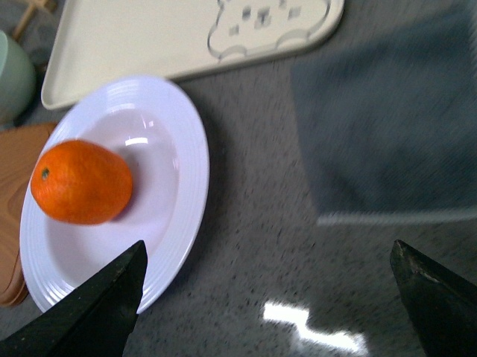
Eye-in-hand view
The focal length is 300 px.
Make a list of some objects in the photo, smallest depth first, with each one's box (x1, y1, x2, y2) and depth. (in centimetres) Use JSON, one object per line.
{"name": "dark gray cloth", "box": [292, 7, 477, 216], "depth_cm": 17.8}
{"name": "orange fruit", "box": [31, 140, 133, 225], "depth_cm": 22.1}
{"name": "white plate", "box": [20, 77, 209, 313], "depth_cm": 26.9}
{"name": "brown wooden board", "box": [0, 123, 56, 306], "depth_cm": 36.7}
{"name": "green bowl", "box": [0, 30, 36, 124], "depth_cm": 39.1}

